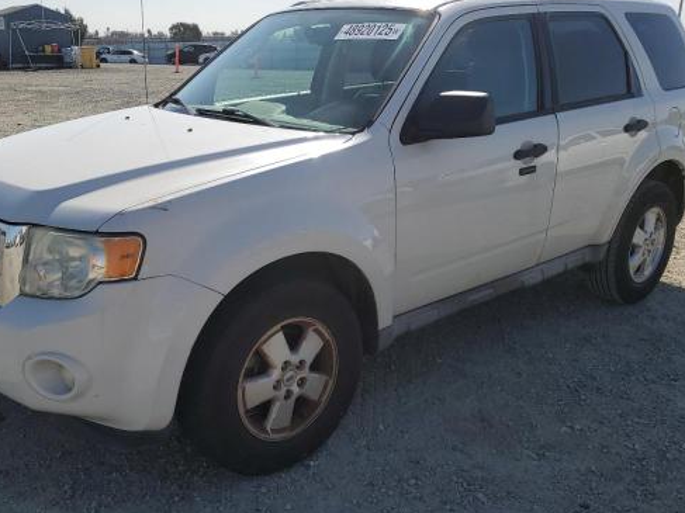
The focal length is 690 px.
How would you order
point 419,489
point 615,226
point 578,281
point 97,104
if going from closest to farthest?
point 419,489, point 615,226, point 578,281, point 97,104

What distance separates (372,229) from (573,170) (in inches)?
60.1

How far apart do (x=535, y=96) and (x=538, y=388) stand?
4.96 ft

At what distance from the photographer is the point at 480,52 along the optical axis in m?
3.41

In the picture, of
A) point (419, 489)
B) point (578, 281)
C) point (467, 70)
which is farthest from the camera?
point (578, 281)

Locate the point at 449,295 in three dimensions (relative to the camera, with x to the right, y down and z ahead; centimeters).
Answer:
(52, 19, 345)

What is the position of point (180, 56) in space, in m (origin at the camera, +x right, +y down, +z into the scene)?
(-10.00, -12.35, 42.19)

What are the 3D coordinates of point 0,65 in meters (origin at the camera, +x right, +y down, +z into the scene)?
(-16.96, -9.49, 33.41)

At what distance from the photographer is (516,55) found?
11.8ft

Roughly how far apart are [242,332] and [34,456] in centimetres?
116

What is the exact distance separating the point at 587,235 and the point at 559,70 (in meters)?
1.01

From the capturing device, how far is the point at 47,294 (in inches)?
88.8

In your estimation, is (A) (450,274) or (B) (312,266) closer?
(B) (312,266)

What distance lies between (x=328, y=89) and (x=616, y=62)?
1.90 m

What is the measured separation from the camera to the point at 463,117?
9.33ft

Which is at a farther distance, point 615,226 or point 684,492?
point 615,226

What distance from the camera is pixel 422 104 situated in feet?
9.86

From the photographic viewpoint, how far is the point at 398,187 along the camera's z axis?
9.60 feet

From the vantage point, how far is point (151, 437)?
2.40 meters

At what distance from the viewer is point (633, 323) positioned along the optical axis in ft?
14.7

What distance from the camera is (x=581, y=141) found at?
150 inches

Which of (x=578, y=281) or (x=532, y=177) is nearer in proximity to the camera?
(x=532, y=177)

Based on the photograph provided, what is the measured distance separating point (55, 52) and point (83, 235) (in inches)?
1446
